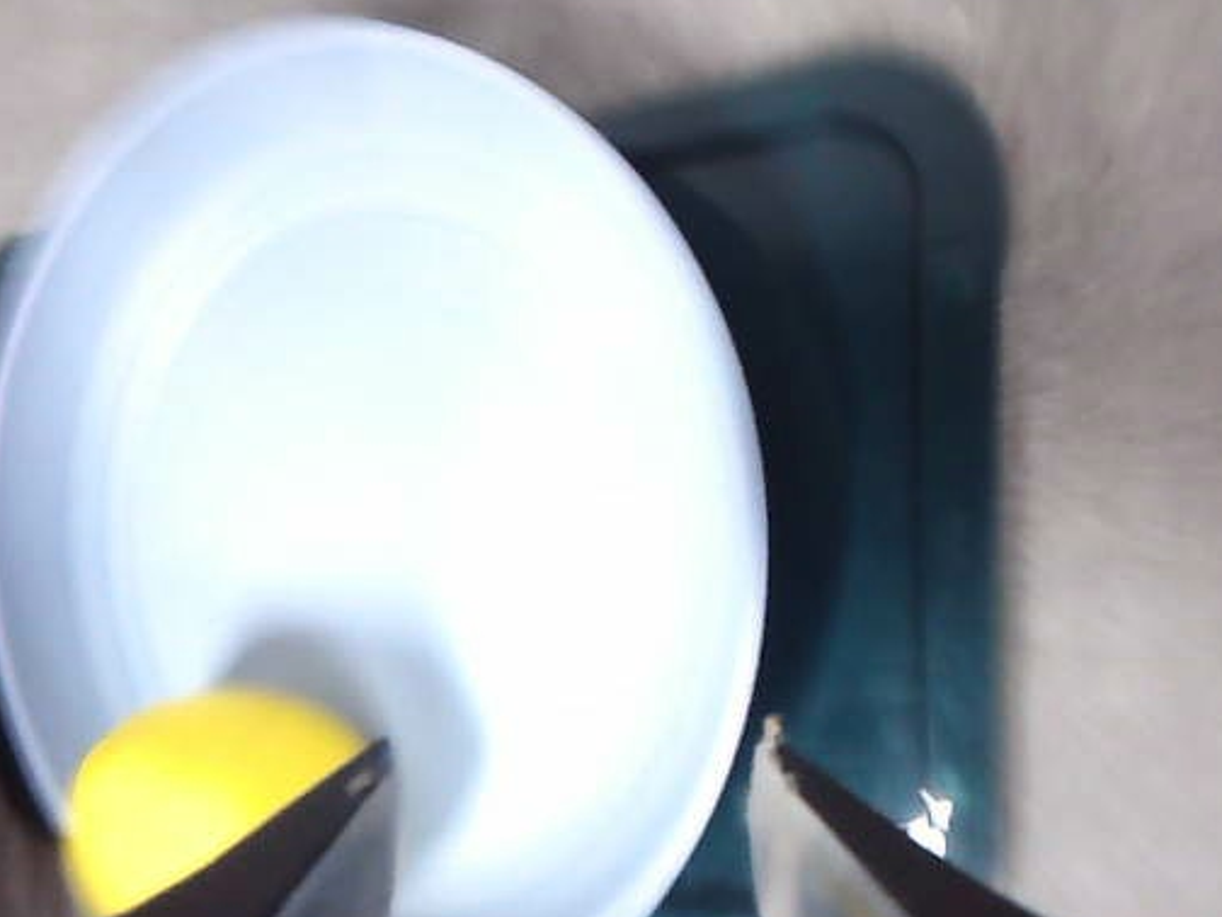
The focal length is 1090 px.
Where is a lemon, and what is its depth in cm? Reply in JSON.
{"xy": [195, 772], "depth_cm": 20.3}
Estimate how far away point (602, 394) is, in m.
0.21
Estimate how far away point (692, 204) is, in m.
0.20
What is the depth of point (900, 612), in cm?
19.4
